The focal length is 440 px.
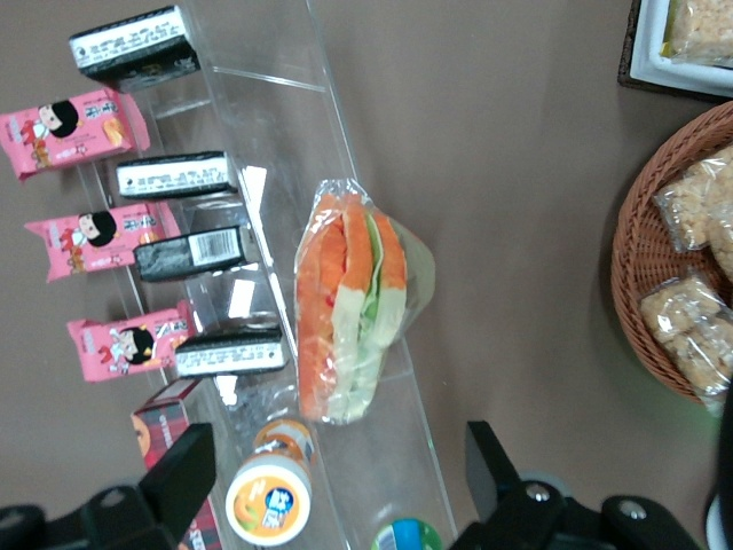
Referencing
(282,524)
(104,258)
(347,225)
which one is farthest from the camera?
(104,258)

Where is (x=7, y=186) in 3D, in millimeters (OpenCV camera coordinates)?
(-355, -87, 425)

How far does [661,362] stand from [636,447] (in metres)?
0.124

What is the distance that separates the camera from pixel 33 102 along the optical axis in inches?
16.51

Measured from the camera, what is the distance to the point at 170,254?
0.294 m

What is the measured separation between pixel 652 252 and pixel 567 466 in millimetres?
240

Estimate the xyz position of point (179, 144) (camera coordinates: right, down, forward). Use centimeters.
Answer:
(-18.5, -12.6, 42.2)

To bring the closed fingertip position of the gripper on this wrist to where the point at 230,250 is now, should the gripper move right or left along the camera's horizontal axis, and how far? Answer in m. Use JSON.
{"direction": "left", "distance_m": 0.084}

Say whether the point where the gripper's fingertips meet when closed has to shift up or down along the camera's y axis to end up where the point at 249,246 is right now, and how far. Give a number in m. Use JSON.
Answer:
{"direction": "up", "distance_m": 0.073}

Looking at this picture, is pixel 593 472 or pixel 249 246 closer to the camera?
pixel 249 246

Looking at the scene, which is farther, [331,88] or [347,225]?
[331,88]

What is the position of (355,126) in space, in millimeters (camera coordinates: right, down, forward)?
(-16, -146, 430)

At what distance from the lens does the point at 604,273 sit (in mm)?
451

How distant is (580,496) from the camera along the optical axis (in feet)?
1.550

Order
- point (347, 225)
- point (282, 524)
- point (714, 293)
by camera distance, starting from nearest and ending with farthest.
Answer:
point (347, 225)
point (282, 524)
point (714, 293)

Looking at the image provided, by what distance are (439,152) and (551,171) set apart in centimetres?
11.5

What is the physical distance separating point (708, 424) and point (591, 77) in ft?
1.265

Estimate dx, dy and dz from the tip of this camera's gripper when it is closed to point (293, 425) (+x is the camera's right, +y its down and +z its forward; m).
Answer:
(-0.052, 0.066, 0.196)

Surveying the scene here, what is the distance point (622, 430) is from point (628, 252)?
20.4cm

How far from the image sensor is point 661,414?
0.466 metres

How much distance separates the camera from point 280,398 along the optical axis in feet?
1.439

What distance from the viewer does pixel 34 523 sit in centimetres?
9.2

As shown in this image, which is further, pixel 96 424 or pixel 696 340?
pixel 96 424

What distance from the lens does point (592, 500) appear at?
0.473m

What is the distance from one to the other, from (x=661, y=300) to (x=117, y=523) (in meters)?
0.457

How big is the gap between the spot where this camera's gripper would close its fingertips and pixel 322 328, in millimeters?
67

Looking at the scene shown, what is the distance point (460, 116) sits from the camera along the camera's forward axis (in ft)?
1.418
